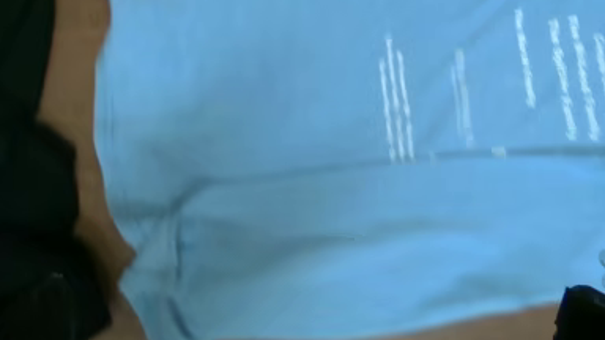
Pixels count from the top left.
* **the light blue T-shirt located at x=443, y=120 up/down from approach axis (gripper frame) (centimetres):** down by 12.6
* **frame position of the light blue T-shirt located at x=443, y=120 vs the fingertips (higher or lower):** higher
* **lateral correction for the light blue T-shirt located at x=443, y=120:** right
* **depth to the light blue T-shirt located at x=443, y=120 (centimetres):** 45.5
